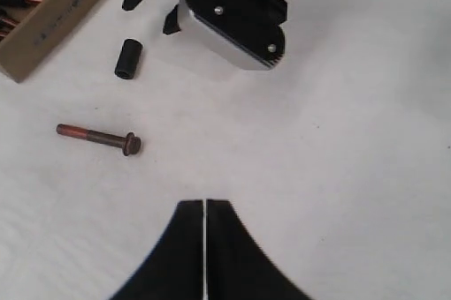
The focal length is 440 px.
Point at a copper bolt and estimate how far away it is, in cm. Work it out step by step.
Pixel: (131, 144)
Edge pixels: (65, 136), (141, 145)
Apparent span = √((141 − 65)² + (145 − 136)²) = 77 px
Actual span ≈ 6.8 cm
Depth = focal length × actual span / apparent span = 440 × 6.8 / 77 = 38.9 cm
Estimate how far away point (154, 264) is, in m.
0.084
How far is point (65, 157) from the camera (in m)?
0.378
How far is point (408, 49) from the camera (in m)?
0.413
